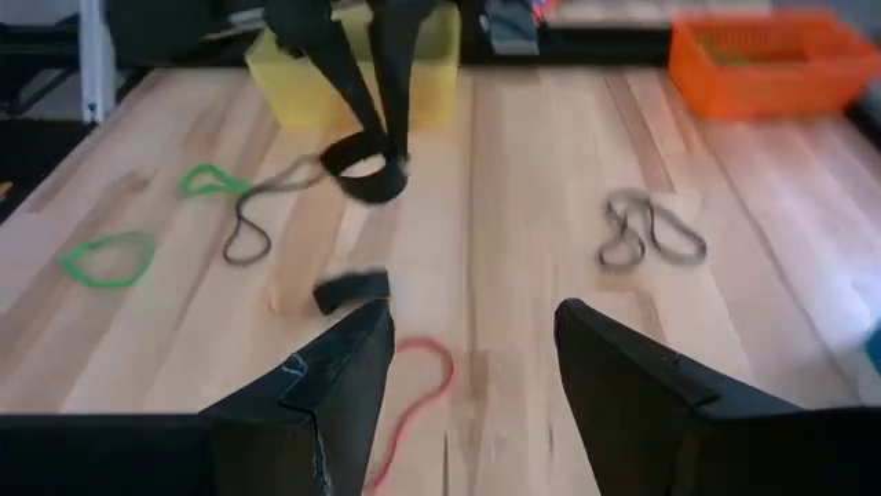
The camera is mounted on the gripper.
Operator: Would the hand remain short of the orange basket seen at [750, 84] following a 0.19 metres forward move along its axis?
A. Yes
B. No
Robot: A
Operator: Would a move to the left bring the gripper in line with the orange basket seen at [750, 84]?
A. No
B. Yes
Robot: A
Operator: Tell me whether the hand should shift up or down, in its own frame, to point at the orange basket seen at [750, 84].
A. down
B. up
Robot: B
